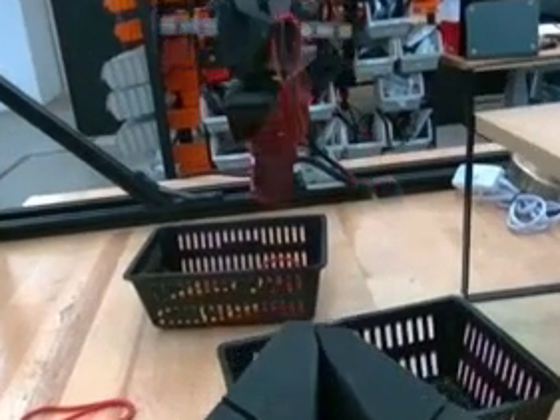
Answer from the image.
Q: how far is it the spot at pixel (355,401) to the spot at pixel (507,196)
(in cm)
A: About 65.1 cm
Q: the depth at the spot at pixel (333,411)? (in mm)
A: About 85 mm
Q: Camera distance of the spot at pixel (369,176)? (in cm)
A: About 80.7 cm
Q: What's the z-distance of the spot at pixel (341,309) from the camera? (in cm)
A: About 51.9 cm
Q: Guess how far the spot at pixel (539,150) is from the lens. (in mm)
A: About 361 mm
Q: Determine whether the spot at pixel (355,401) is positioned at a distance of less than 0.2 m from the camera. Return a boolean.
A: True
